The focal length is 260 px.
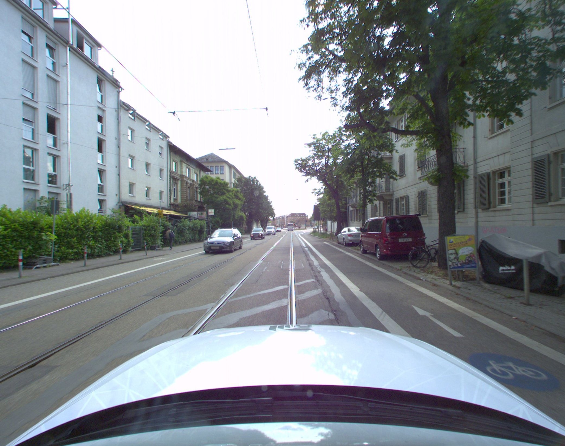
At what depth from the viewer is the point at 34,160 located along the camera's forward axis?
1778cm

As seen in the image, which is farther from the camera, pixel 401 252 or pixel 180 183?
pixel 180 183

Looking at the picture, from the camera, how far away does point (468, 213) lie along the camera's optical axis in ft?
44.3

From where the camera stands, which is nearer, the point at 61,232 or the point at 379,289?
the point at 379,289

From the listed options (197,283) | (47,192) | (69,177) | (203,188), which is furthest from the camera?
(203,188)

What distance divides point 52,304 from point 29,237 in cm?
823

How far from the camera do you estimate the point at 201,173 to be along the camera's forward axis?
4987 cm

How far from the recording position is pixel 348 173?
17.1 m

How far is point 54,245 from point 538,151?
66.4ft

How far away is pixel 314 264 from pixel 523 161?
352 inches

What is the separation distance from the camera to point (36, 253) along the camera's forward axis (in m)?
11.3

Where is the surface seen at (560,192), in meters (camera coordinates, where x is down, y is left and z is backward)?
(-1.01, -9.51, -8.82)

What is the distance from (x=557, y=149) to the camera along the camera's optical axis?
8727 millimetres

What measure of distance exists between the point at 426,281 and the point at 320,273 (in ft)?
9.81

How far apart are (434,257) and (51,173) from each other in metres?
24.3

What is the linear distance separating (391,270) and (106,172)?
25.7 m

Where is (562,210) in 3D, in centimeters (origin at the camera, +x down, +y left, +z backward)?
(-42, -928, -856)

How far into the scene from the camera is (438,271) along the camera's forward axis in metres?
7.94

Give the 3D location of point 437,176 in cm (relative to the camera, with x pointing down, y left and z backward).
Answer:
(-147, -492, -826)

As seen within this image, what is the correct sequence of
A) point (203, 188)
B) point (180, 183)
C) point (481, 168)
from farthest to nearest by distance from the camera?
point (203, 188), point (180, 183), point (481, 168)

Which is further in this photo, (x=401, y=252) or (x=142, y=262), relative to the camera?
(x=142, y=262)

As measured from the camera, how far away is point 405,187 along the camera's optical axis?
21.0m

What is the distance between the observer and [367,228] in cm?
1360
